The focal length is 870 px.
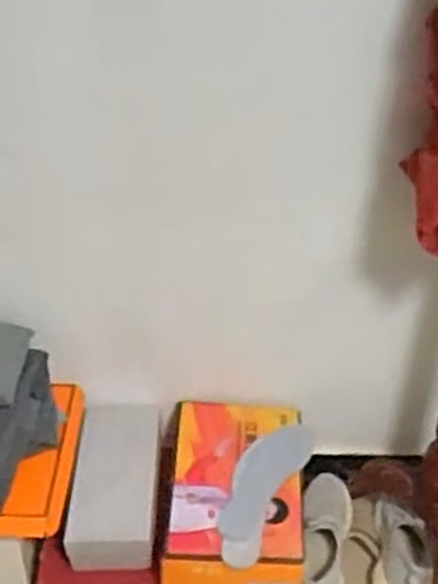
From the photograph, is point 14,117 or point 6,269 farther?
point 6,269

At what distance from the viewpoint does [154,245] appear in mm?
1560

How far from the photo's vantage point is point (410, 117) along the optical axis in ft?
4.133

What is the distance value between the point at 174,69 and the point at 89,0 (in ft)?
0.552

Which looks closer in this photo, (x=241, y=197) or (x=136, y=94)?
(x=136, y=94)

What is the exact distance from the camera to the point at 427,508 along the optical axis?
148.3 centimetres

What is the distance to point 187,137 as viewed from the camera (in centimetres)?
143.2

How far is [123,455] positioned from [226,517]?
0.234 metres

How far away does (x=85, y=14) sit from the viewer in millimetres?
1242

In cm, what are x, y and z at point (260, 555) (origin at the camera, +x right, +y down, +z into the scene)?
(6.8, 41.9, 140.2)

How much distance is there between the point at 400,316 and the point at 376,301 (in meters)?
0.050

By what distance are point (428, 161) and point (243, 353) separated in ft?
1.995

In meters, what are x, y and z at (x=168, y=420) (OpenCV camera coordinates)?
(-0.092, 0.237, 1.633)

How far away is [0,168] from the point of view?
4.822 feet

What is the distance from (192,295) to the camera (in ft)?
5.201

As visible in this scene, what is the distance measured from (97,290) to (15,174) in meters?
0.251

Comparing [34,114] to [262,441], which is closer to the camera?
[34,114]

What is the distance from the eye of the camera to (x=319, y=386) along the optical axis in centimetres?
160.6

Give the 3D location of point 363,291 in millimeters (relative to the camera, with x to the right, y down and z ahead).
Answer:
(247, -1, 1476)

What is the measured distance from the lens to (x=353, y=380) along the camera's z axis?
1581mm

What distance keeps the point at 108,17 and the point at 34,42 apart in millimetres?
123
